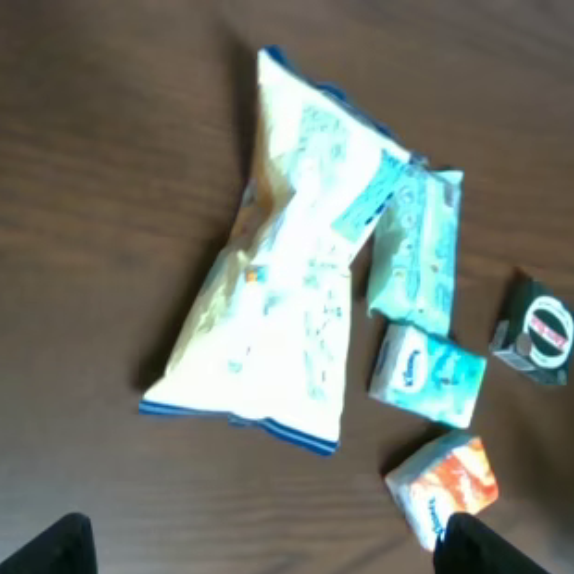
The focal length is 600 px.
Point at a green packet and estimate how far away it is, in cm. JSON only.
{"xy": [411, 274], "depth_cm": 39.3}
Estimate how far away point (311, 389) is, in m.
0.35
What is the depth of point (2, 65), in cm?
32.1
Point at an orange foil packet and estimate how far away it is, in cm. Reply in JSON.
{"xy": [439, 484], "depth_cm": 39.3}
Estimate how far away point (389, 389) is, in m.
0.39
